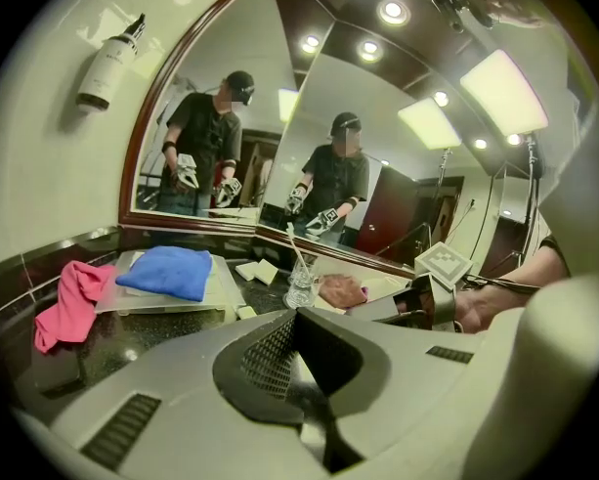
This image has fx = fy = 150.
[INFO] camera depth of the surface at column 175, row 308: 20 cm
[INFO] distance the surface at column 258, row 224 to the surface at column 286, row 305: 27 cm
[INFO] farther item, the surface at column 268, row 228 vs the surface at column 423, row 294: the surface at column 268, row 228
